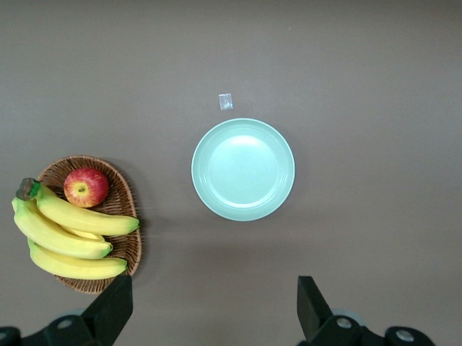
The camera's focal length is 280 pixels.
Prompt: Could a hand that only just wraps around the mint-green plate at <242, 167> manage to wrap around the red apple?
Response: Yes.

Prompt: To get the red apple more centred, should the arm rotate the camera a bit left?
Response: Yes.

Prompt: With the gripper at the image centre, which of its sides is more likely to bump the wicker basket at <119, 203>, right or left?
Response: Left.

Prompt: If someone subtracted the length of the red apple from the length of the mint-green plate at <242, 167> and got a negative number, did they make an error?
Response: Yes.

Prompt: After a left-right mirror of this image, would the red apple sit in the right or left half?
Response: Right.

